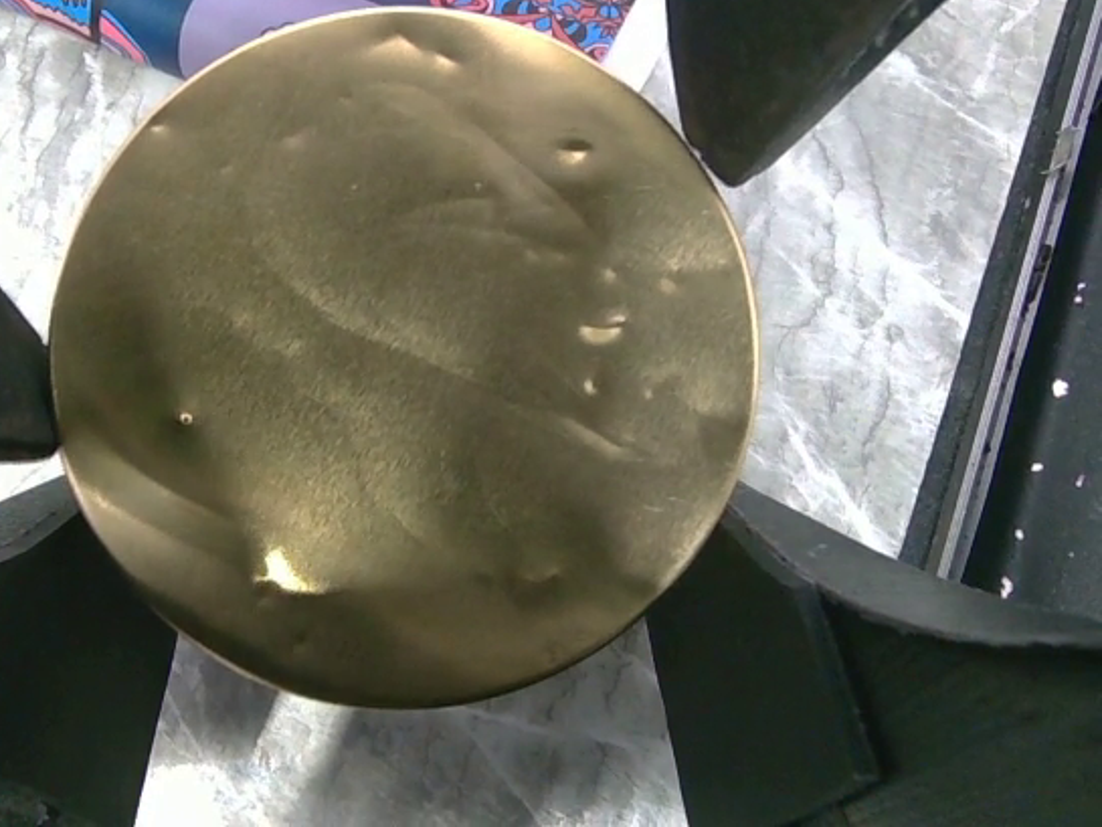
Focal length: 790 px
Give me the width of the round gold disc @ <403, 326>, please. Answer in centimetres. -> 7.9
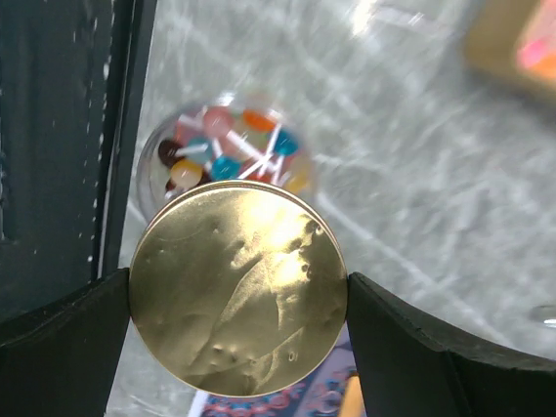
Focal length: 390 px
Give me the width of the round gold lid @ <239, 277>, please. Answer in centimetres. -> 7.6
